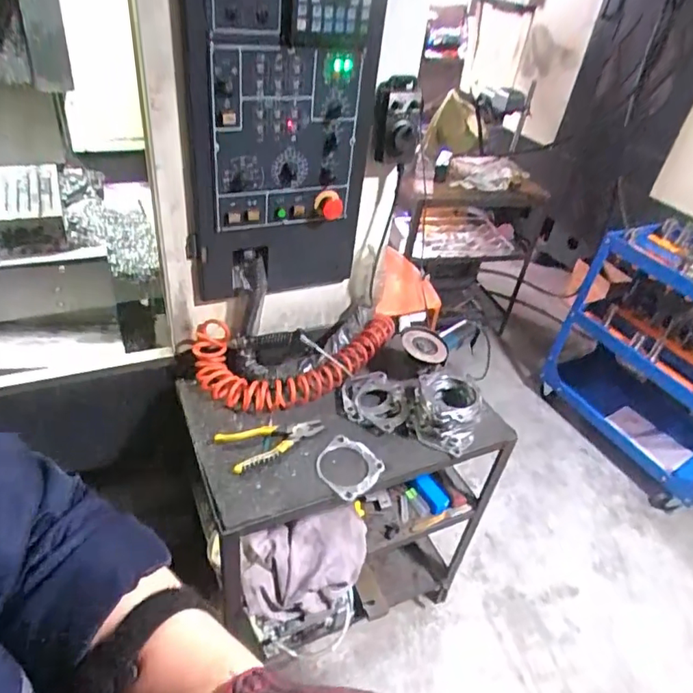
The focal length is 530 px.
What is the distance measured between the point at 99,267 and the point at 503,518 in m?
1.370

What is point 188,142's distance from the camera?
2.555 ft

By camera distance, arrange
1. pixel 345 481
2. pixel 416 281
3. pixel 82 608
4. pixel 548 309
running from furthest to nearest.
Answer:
pixel 548 309 → pixel 416 281 → pixel 345 481 → pixel 82 608

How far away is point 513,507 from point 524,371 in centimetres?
75.2

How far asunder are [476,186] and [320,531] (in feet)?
4.879

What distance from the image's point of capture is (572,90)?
221.1cm

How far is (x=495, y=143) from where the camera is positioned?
252.1 cm

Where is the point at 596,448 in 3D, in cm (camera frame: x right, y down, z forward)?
(94.6, 38.8, 200.5)

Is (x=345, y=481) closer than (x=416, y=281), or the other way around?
(x=345, y=481)

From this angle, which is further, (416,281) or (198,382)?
(416,281)

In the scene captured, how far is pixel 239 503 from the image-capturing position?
87.5cm

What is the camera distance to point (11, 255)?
1.105m

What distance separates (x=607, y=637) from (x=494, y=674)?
329 millimetres

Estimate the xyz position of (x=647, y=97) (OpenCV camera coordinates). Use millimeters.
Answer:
(1144, -946, 2011)

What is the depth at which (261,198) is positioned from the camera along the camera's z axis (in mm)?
909

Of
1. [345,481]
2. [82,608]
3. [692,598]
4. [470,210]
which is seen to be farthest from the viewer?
[470,210]

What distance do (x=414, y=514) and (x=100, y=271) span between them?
0.897m

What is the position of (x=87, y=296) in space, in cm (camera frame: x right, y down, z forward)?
(-59.1, -11.4, 121.0)

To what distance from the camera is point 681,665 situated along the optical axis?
1.366 metres

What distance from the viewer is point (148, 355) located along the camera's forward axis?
105.5 centimetres

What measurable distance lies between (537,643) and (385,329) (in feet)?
3.200

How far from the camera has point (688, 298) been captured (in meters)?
1.655

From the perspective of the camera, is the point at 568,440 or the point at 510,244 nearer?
the point at 568,440
